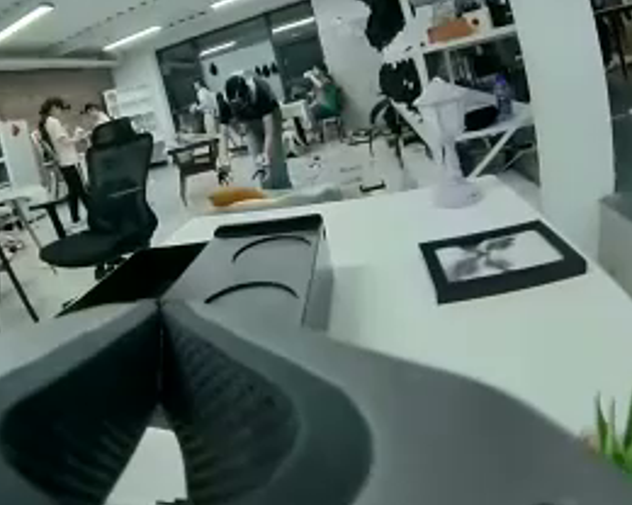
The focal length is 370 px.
The distance from the camera to the surface at (429,345) is 0.35 meters.
The surface at (15,122) has a depth from the camera of 3.48 meters.
The range from the camera to the surface at (336,316) is 0.41 meters.
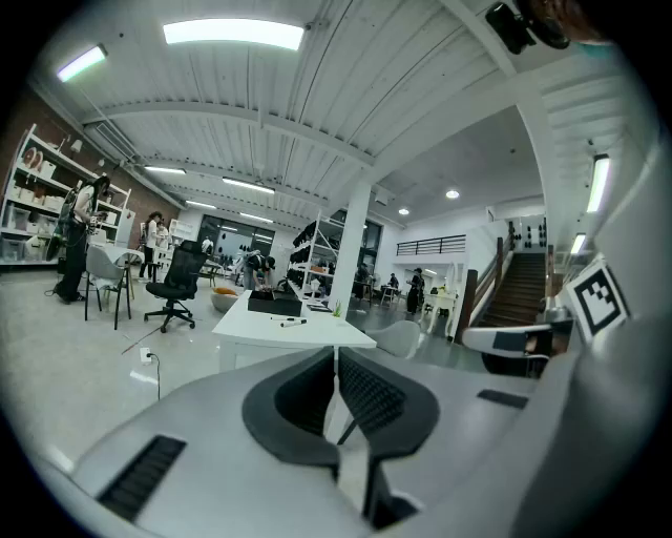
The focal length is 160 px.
The distance from the camera to the surface at (357,245) is 2.49 meters.
The surface at (350,265) has a depth from the camera of 2.45 meters.
The range from the camera to the surface at (380,129) is 1.65 meters.
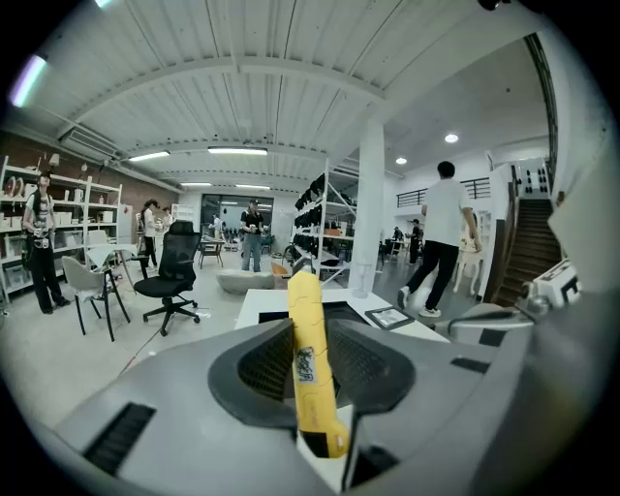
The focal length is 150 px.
The distance from the camera to the surface at (289,113) is 1.89 meters.
The surface at (360,186) has a depth from the camera of 1.80 meters.
The range from the camera to the surface at (282,285) is 2.40 meters.
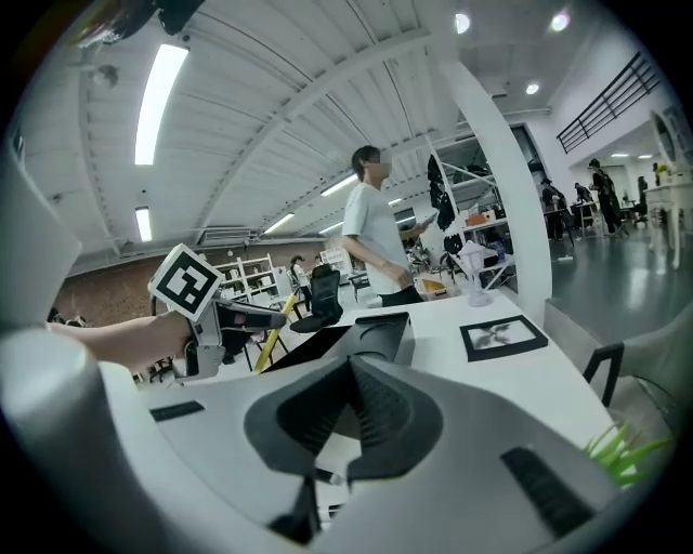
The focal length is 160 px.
The distance from the camera to the surface at (210,250) is 3.77 meters.
The surface at (269,176) has a depth from the camera of 2.62 meters.
The range from the camera to the surface at (378,266) is 0.79 meters.
